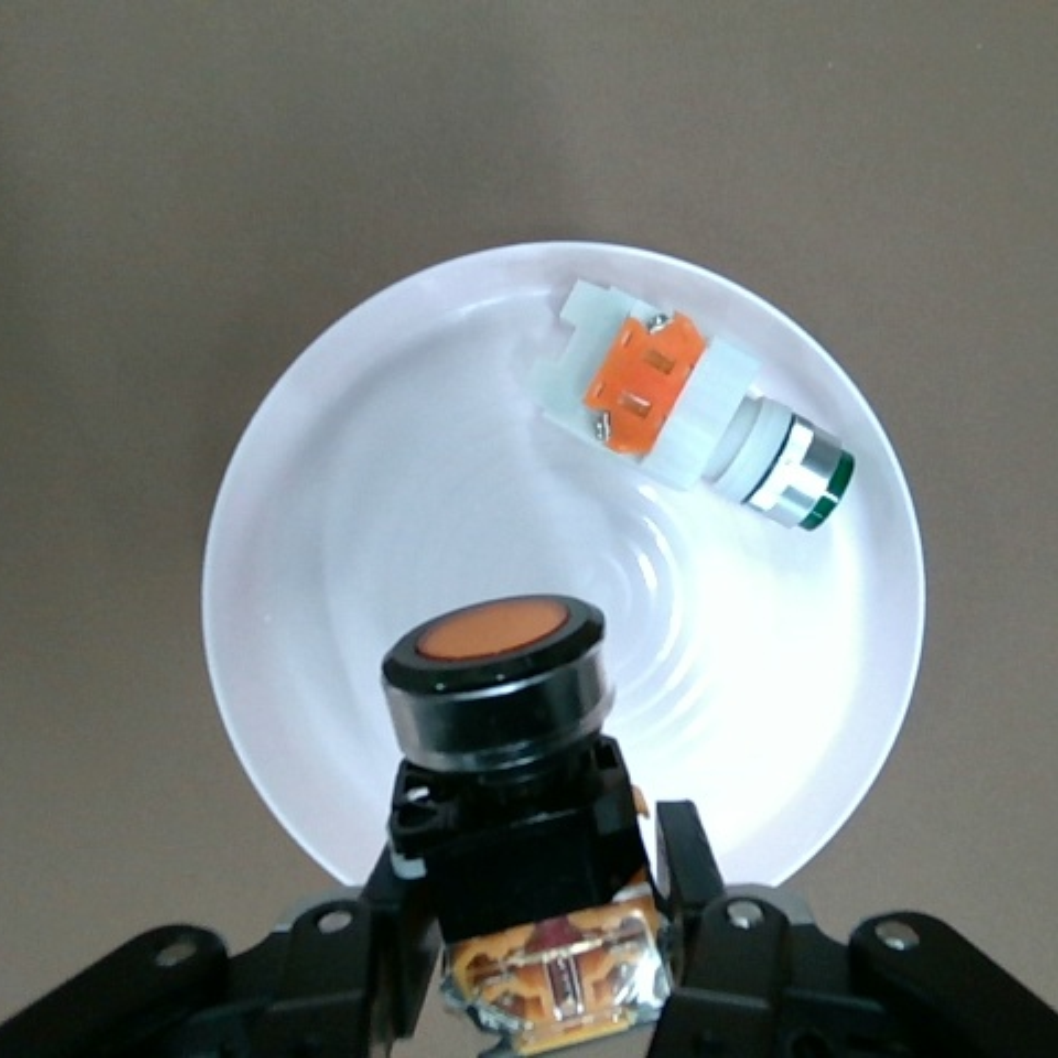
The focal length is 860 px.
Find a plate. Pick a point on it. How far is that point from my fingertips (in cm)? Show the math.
Where the fingertips would meet: pixel (552, 843), depth ≈ 16.4 cm
Plate: pixel (400, 486), depth ≈ 22.7 cm
Forward = object depth - fingertip depth = 22.7 - 16.4 = 6.3 cm
Right of the fingertips ≈ -4.5 cm
Down from the fingertips ≈ -7.2 cm
Straight-line distance = √(forward² + right² + down²) = √(6.3² + (-4.5)² + (-7.2)²) = 10.6 cm
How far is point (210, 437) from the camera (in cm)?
22.5
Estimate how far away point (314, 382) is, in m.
0.213
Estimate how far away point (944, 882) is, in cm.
24.9
